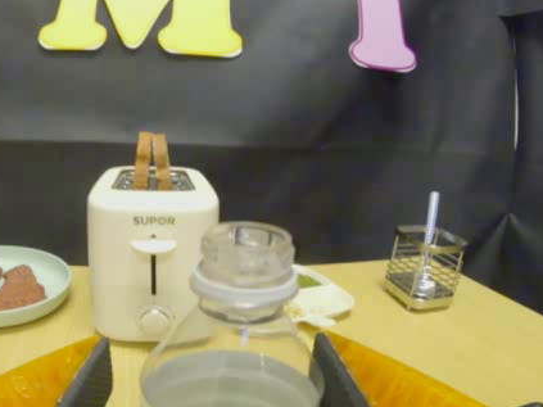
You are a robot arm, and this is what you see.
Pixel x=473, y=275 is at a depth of 95 centimeters.
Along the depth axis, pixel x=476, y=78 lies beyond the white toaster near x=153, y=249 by 52 centimeters.
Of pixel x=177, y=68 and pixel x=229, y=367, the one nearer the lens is pixel x=229, y=367.
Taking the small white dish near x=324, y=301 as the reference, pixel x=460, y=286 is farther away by 12 centimeters.
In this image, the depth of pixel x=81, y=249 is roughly 59 centimeters.
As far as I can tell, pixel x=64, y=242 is 58 centimeters from the camera.
